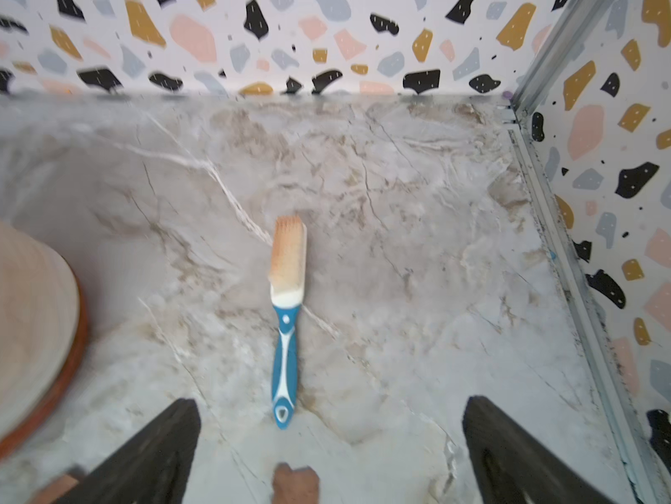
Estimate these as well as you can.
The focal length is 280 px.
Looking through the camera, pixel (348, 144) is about 39 centimeters away.
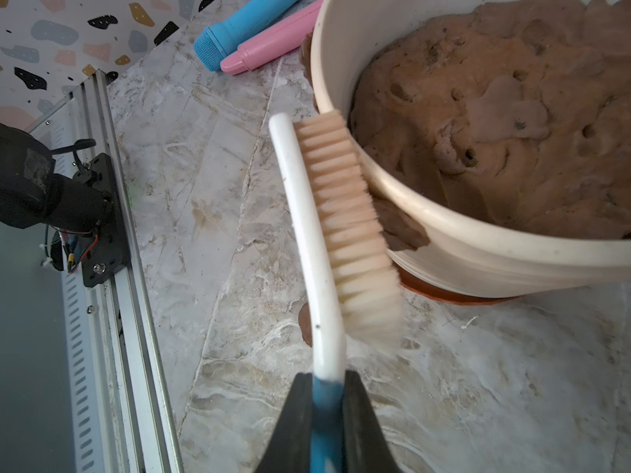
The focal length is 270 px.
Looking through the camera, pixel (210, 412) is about 28 centimeters away.
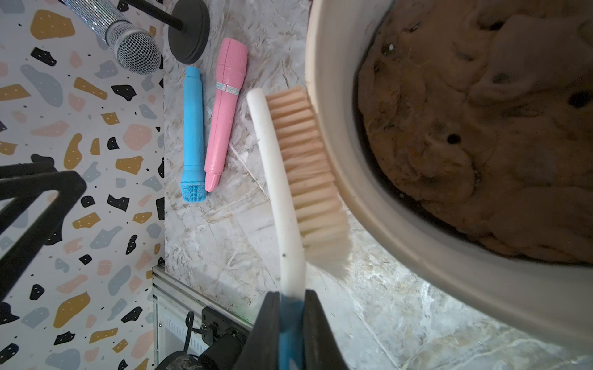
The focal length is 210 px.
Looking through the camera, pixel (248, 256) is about 36 centimeters away.
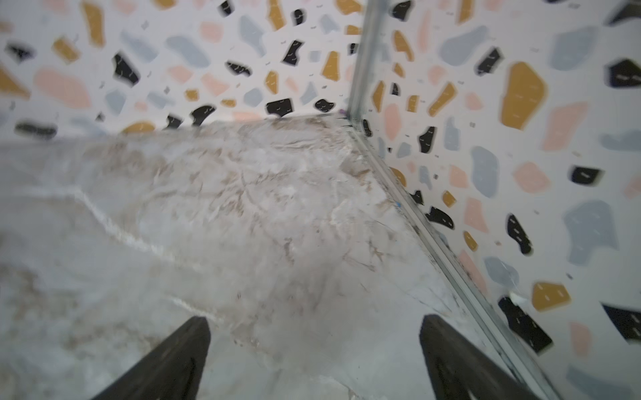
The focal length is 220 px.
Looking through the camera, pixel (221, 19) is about 35 centimeters away.
